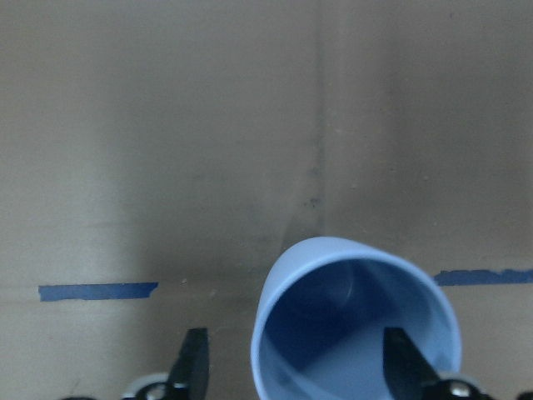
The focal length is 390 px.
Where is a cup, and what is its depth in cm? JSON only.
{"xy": [334, 291], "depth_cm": 24.2}
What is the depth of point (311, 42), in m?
0.235
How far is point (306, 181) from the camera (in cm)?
24.2
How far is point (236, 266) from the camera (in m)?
0.245
